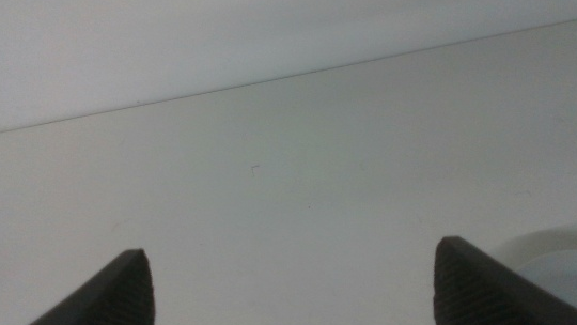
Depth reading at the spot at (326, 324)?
Approximately 0.421 metres

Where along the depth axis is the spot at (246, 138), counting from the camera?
Approximately 0.539 metres

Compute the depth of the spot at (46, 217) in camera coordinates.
Approximately 0.503 metres

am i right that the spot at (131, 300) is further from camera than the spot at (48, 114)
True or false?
False

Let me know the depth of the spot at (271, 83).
Approximately 0.579 metres

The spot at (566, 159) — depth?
Approximately 0.501 metres

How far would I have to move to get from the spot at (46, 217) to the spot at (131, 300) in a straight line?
Approximately 0.456 metres

